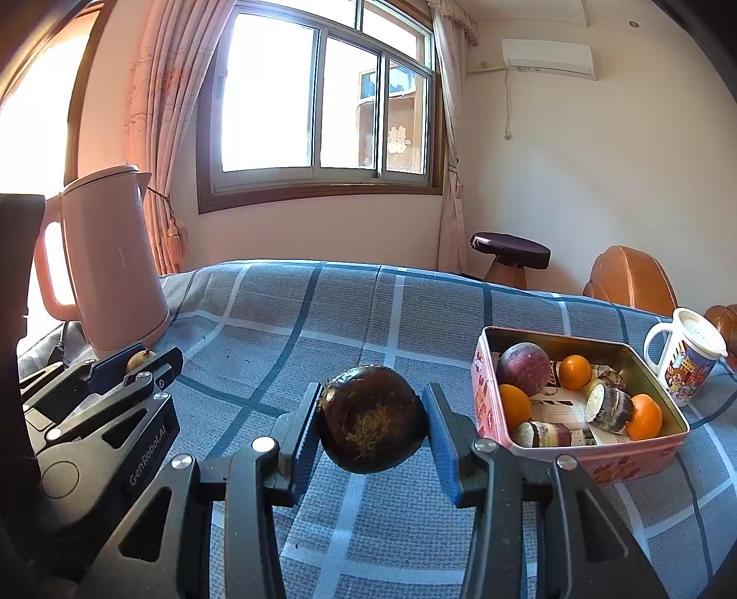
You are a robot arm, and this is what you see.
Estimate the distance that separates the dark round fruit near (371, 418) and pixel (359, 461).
around 16 mm
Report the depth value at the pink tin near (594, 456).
around 122 mm
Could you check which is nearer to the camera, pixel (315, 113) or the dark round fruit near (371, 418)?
the dark round fruit near (371, 418)
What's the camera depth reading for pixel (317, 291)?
around 334 mm
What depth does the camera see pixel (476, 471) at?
around 67 mm
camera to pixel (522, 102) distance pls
around 1597 mm
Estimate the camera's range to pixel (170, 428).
around 88 mm
